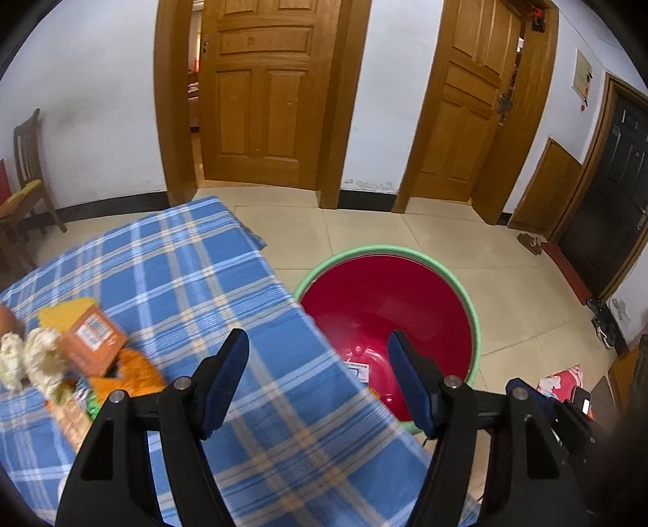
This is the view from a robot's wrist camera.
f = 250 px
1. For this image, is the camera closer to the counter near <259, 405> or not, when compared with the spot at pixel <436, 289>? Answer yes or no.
yes
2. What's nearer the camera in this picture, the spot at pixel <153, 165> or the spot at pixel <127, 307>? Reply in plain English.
It's the spot at pixel <127, 307>.
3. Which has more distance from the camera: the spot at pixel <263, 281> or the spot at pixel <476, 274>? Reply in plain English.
I think the spot at pixel <476, 274>.
